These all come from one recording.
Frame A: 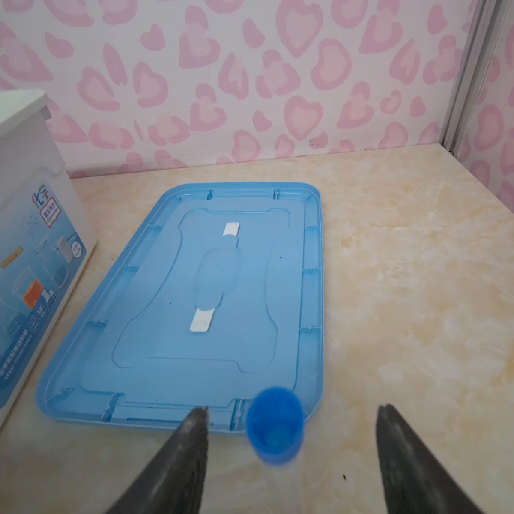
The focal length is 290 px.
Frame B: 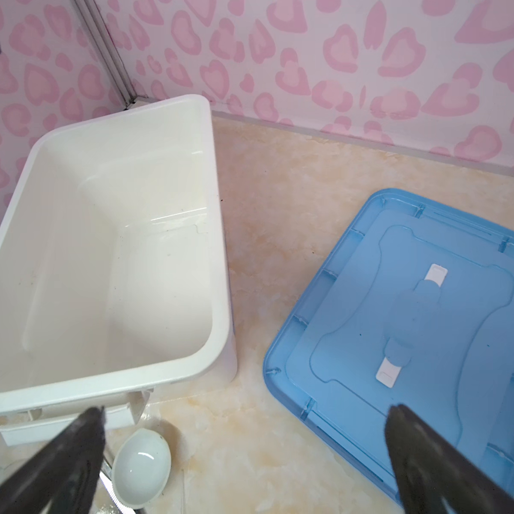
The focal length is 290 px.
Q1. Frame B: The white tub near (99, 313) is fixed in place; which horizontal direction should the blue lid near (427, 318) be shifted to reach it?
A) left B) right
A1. A)

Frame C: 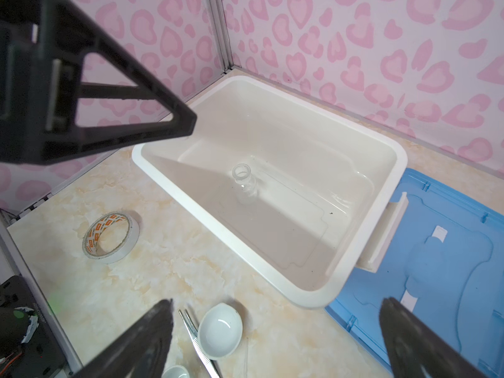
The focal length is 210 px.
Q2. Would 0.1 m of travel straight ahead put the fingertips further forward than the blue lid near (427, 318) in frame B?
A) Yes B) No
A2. B)

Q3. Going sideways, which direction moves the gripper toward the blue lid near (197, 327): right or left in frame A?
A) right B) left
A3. B)

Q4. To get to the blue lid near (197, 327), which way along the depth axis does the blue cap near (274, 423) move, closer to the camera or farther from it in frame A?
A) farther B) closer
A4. A)

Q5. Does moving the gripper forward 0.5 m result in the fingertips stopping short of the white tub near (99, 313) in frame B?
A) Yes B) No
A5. B)

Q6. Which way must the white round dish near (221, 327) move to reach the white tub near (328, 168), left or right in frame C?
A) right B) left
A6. A)

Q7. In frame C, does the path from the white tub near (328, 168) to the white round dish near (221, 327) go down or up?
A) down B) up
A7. A)

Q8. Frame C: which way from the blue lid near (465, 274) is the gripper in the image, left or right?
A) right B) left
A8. B)

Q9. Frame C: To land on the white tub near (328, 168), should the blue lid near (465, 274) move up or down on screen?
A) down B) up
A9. B)

